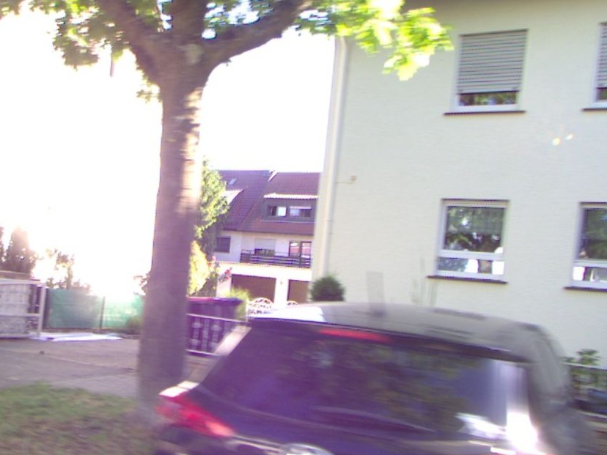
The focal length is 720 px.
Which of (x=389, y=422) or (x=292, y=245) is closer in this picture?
(x=389, y=422)

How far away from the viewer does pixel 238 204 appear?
62164 millimetres

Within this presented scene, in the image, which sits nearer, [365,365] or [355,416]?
[355,416]

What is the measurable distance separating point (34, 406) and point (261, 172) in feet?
196

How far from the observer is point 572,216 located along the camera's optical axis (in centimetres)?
1264

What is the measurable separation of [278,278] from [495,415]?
30867 mm

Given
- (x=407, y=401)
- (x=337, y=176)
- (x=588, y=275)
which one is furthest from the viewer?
(x=337, y=176)

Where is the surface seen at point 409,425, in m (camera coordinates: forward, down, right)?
(2.60, 0.67, 0.37)

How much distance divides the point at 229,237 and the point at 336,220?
46929 mm

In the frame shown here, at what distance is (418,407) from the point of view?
2.76m

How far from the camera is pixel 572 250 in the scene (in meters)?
12.6

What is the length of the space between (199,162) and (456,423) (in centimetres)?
378

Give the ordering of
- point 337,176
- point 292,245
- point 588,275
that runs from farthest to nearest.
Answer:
point 292,245 > point 337,176 > point 588,275

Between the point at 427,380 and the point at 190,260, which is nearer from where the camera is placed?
the point at 427,380

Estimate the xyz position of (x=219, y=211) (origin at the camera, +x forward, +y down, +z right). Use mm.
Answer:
(59158, -1277, -6873)

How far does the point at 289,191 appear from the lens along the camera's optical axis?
205ft

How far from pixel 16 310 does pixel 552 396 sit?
10.7 meters

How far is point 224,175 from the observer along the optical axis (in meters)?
66.7

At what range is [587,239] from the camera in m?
12.7

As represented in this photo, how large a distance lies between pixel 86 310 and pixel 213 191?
42081 millimetres

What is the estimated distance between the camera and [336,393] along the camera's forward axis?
9.08ft

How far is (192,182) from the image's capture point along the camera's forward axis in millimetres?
5895

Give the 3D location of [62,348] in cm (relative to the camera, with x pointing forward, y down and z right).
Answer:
(1179, 197, -410)
